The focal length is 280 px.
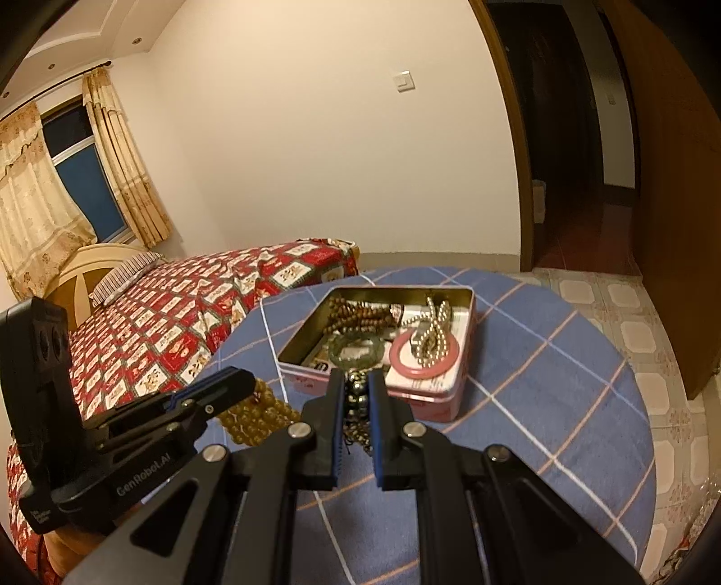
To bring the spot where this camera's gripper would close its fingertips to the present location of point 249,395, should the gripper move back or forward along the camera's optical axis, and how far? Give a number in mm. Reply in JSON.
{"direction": "forward", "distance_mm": 30}

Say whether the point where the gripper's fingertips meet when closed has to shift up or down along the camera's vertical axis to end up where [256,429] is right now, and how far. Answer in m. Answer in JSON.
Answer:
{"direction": "down", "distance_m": 0.045}

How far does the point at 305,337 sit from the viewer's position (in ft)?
1.14

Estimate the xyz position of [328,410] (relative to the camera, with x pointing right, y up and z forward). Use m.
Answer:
(-0.008, -0.035, 0.090)

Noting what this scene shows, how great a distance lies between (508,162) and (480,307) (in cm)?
108.4

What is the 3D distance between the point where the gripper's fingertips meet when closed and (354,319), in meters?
0.21

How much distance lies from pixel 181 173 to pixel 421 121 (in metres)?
2.08

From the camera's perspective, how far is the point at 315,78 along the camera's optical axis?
1.08m

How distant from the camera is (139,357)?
0.51m

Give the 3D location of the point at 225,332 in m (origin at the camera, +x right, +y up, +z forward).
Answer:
(-0.237, -0.047, 0.476)

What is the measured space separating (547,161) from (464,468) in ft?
9.67

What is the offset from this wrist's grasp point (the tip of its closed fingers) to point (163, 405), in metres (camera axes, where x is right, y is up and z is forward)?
(-0.128, -0.029, 0.016)

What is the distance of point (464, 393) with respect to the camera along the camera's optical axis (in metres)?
0.24

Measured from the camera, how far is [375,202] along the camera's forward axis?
1.46 meters

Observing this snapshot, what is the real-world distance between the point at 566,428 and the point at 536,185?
1.93 metres

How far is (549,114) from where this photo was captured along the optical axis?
155.6 centimetres

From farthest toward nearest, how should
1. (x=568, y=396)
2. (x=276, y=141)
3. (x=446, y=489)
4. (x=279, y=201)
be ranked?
(x=279, y=201)
(x=276, y=141)
(x=568, y=396)
(x=446, y=489)

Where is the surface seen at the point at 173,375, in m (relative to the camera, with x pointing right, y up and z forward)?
(-0.326, -0.124, 0.417)

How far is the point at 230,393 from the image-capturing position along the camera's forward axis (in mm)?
145

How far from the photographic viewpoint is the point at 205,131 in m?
1.55

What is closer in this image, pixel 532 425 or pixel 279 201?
pixel 532 425

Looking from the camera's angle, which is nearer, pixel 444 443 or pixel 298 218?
pixel 444 443

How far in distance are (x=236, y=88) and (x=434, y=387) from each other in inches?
77.66

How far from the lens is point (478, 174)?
1.10 m

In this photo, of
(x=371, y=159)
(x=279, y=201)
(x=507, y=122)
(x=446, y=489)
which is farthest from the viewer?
(x=279, y=201)

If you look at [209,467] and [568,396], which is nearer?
[209,467]

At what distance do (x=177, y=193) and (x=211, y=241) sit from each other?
1.948ft
